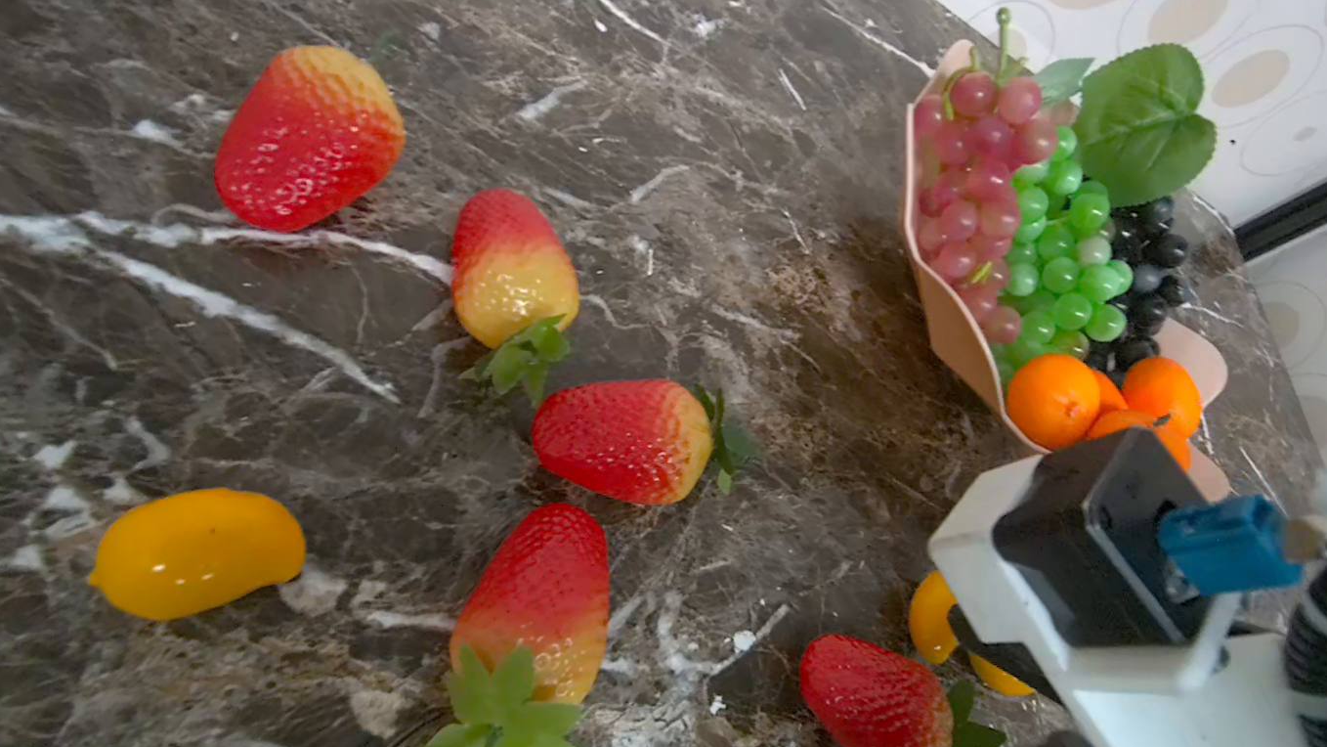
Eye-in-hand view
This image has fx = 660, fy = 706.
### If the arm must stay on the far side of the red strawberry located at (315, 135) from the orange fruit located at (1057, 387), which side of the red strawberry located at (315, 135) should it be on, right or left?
left

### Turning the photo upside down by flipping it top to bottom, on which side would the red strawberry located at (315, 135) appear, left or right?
left

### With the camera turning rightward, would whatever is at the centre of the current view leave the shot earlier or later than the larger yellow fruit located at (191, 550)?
later

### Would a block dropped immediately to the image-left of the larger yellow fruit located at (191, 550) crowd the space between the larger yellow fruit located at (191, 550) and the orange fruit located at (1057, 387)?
no

